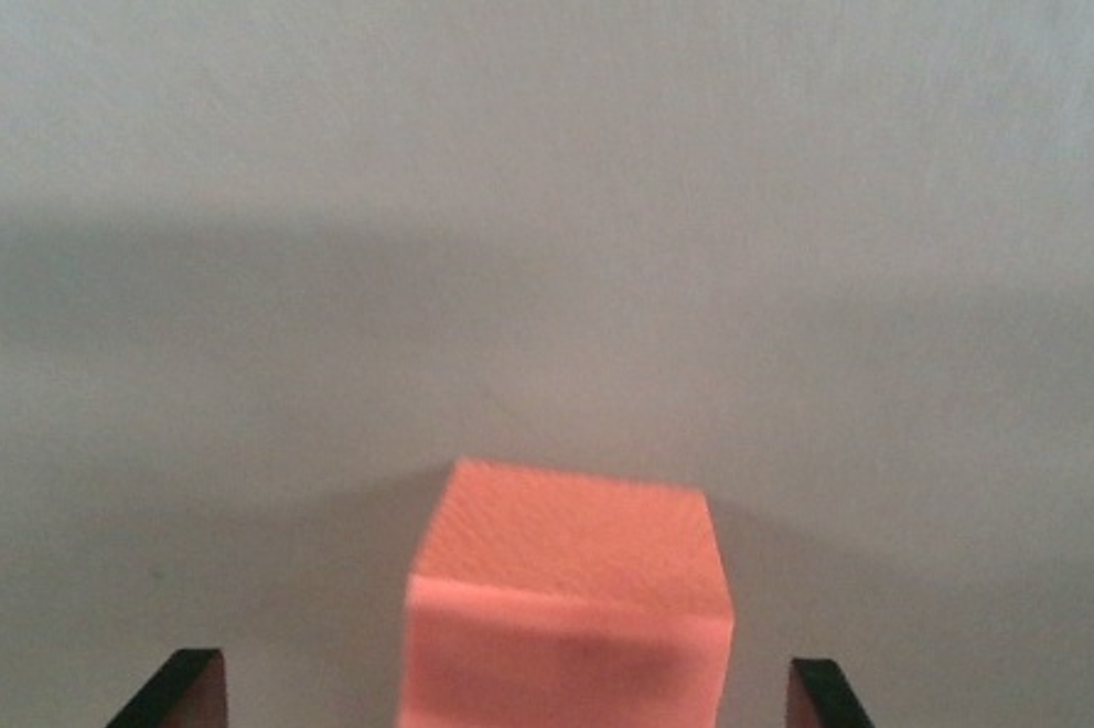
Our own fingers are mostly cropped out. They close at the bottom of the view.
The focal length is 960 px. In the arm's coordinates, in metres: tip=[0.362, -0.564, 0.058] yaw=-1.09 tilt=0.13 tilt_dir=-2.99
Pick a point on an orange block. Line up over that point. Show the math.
Orange block: at (569, 598)
Spot straight below the gripper: (512, 682)
Error right in the image ≈ 0.011 m
Error up in the image ≈ 0.017 m
Image right, in the arm's axes = (cos(yaw), sin(yaw)) = (cos(-1.09), sin(-1.09)) = (0.462, -0.887)
Image up, in the arm's axes = (-sin(yaw), cos(yaw)) = (0.887, 0.462)
Move = error right × image right + error up × image up = 0.011 × (0.462, -0.887) + 0.017 × (0.887, 0.462) = (0.020, -0.002) m
Goal = tip + move = (0.362, -0.564) + (0.020, -0.002) = (0.382, -0.566) m
Length of the move = √(0.020² + (-0.002)²) = 0.02010 m
Lined up to begin with (within 0.02 m)? 0.02010 ≥ 0.02, so no
